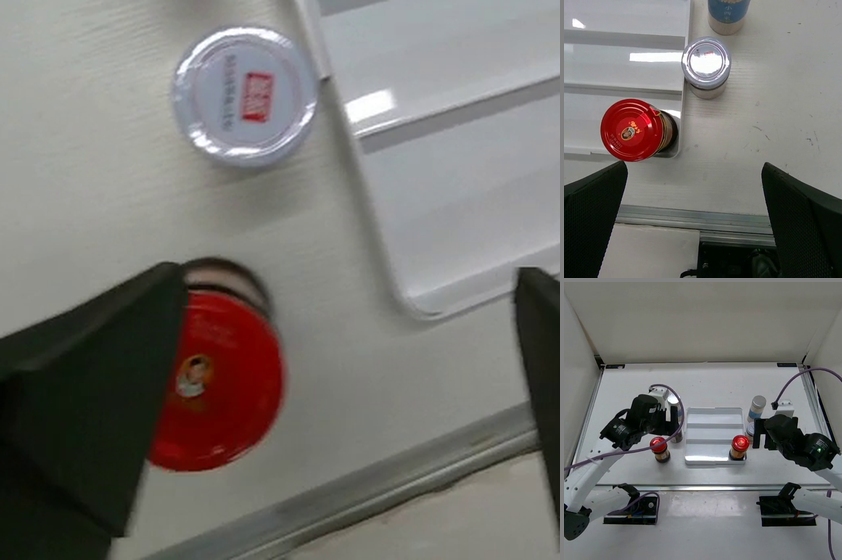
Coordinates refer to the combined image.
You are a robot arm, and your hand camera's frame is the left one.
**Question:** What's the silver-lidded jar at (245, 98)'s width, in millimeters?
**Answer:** 60 millimeters

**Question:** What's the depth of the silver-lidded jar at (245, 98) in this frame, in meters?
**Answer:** 0.265 meters

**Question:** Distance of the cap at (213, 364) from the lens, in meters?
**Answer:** 0.223 meters

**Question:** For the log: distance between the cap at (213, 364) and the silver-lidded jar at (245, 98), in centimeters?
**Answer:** 10.9 centimeters

